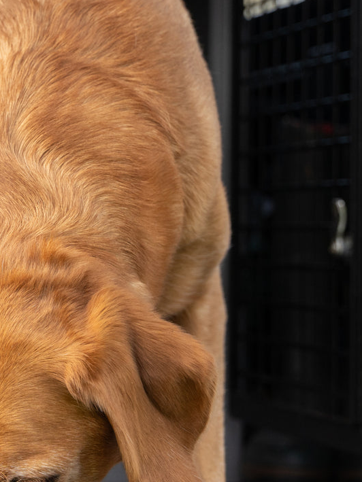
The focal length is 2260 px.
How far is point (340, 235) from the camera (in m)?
2.00
